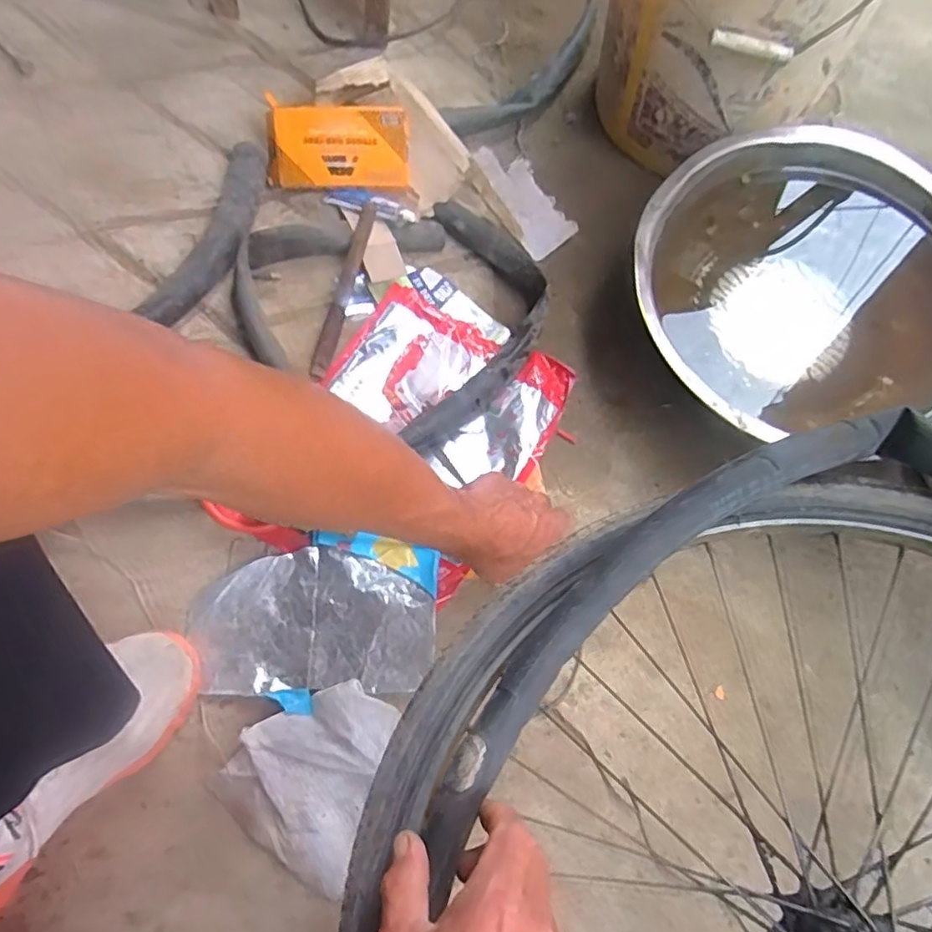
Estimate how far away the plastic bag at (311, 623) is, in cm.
57.4
